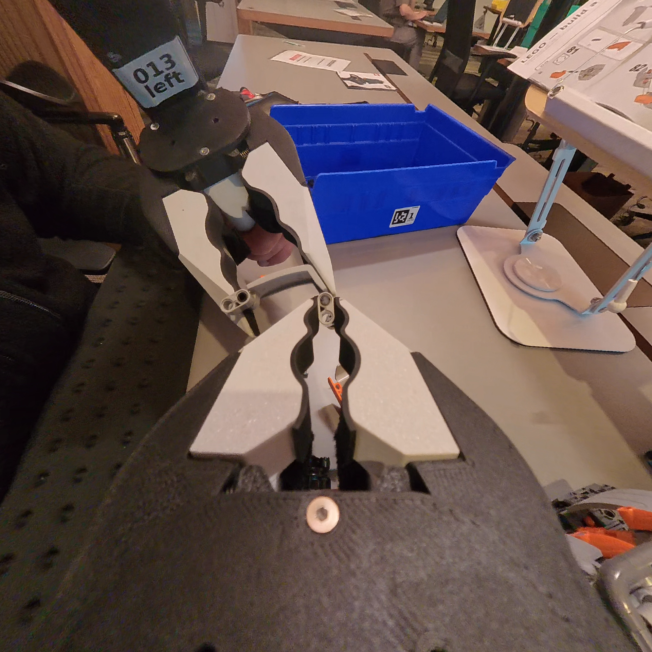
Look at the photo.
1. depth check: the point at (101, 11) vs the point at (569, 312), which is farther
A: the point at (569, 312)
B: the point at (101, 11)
A
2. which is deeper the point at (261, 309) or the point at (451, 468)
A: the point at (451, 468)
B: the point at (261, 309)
B
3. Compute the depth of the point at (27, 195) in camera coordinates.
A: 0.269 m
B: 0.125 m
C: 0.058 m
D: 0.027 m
A
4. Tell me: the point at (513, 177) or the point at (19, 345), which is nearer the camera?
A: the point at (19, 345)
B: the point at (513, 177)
A
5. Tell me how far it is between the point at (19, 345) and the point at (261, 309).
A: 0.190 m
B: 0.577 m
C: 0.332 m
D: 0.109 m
A
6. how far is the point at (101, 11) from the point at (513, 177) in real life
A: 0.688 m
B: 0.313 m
A
